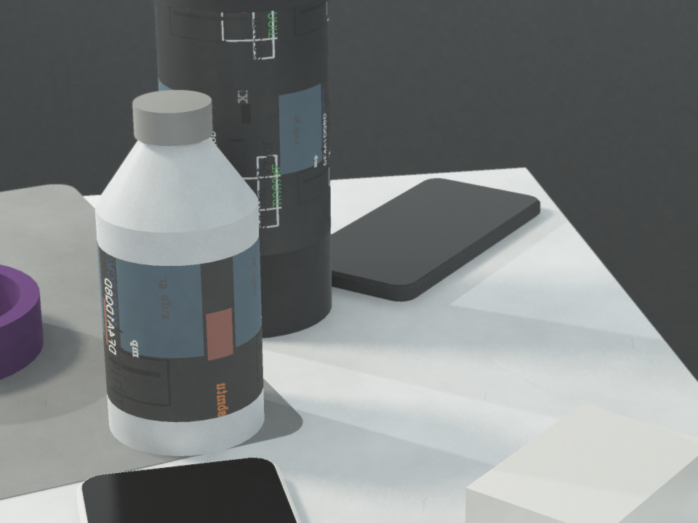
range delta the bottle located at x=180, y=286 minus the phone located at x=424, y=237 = -0.223m
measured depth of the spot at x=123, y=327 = 0.693m
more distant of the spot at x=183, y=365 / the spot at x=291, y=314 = the spot at x=291, y=314
